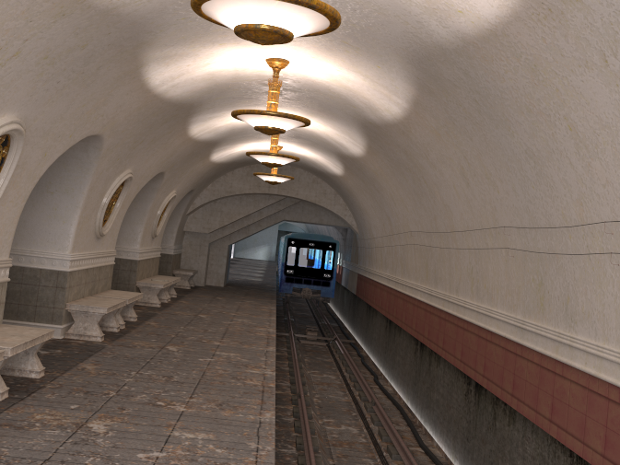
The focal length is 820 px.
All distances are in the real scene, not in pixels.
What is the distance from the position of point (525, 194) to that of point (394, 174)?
20.5 ft

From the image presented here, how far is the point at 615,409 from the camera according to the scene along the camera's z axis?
614cm

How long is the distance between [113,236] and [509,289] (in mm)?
8166

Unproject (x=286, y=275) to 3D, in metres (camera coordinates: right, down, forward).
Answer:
(-0.89, 1.66, 31.72)

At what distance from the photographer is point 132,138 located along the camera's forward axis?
12.1 m

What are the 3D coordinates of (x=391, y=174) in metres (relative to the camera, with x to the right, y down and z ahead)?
(1.43, -1.03, 14.38)

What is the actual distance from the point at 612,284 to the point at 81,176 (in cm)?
780

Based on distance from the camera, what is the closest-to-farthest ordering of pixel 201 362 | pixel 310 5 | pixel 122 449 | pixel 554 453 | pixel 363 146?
pixel 310 5 → pixel 122 449 → pixel 554 453 → pixel 201 362 → pixel 363 146

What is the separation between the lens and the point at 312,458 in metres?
10.00

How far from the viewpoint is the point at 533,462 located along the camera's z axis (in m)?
8.12

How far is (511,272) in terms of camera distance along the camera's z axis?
8.91 meters

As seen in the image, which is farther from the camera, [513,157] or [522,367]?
[522,367]

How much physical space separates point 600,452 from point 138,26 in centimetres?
548

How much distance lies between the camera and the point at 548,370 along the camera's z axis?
7656 millimetres

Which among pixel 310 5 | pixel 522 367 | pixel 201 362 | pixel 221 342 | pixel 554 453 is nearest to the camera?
pixel 310 5

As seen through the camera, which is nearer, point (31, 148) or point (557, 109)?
point (557, 109)

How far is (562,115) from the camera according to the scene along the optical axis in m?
6.12

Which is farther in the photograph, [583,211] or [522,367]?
[522,367]

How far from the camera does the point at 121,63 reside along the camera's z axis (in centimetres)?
857

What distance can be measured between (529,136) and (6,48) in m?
4.38

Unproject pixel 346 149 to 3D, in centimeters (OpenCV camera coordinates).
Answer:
(73, -164, 1606)

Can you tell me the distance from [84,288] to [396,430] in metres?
5.33

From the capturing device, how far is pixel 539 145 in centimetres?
690
